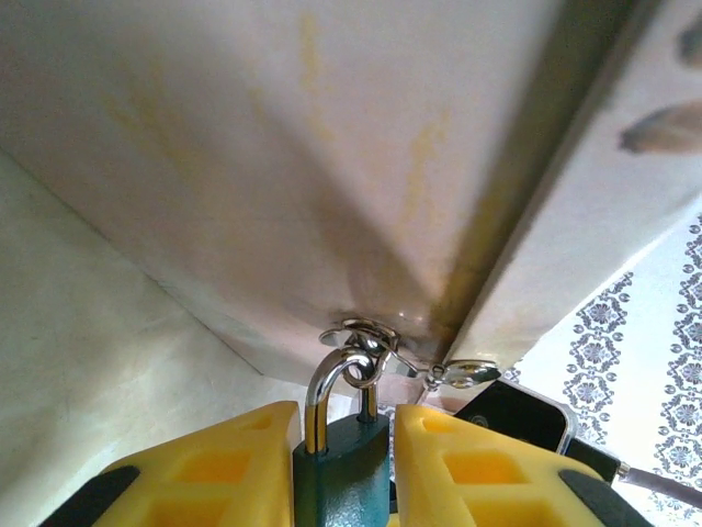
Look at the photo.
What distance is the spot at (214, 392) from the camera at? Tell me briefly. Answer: The depth is 15.3 centimetres.
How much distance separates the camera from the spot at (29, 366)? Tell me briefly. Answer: 7.5 centimetres, roughly.
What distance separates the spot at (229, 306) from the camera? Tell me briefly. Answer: Around 11.2 centimetres.
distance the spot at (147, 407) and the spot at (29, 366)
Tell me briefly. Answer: That's roughly 4.4 centimetres.
